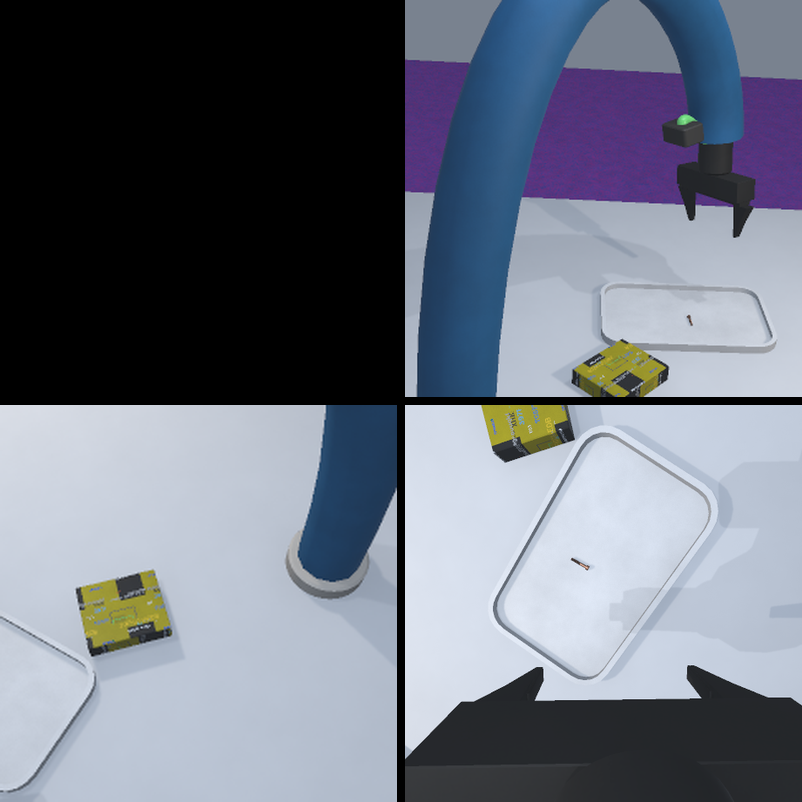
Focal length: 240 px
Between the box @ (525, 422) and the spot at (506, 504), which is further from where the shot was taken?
The spot at (506, 504)
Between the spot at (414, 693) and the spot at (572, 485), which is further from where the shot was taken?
The spot at (414, 693)
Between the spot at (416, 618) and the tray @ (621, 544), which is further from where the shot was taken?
The spot at (416, 618)
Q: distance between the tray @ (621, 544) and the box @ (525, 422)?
Approx. 13.3 centimeters
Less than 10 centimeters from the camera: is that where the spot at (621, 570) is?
No
